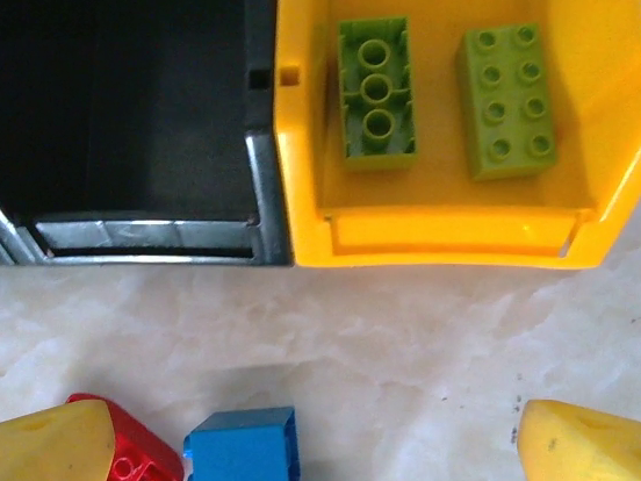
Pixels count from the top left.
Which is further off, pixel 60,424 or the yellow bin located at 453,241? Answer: yellow bin located at 453,241
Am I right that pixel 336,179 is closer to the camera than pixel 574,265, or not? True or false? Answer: False.
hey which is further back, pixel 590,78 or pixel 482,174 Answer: pixel 482,174
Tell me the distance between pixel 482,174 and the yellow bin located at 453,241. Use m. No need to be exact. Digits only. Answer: 0.04
